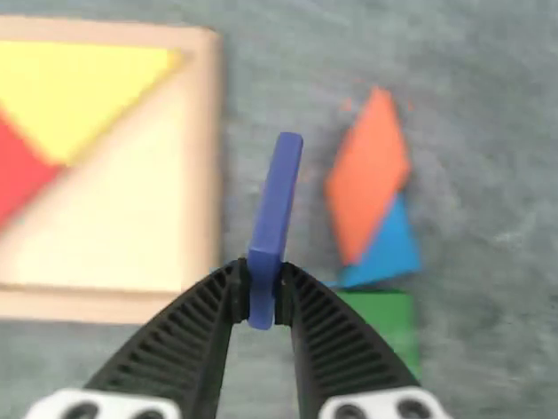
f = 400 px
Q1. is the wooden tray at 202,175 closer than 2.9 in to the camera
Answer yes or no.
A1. no

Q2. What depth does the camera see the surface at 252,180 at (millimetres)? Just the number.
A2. 173

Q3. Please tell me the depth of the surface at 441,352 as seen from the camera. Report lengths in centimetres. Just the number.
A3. 17.3

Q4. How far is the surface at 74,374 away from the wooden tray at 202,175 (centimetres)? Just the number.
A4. 10.1

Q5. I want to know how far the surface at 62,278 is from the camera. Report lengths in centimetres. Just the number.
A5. 17.1

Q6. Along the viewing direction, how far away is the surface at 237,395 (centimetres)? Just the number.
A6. 17.2

